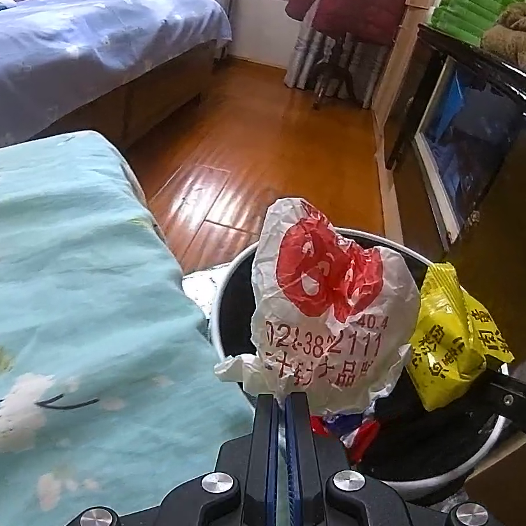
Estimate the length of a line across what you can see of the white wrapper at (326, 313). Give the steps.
True size ≈ 5.2 cm
Edges: (253, 289), (408, 340)
Size in pixels = √((408 − 253)² + (340 − 289)²) = 163 px
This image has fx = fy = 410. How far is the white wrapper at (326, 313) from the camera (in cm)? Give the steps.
Depth = focal length × true size / size in pixels = 410 × 5.2 / 163 = 13.1 cm
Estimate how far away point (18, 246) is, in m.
0.195
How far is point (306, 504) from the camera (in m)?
0.076
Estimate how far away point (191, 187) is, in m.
1.131
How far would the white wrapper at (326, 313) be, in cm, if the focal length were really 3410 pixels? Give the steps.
Depth = focal length × true size / size in pixels = 3410 × 5.2 / 163 = 108.8 cm
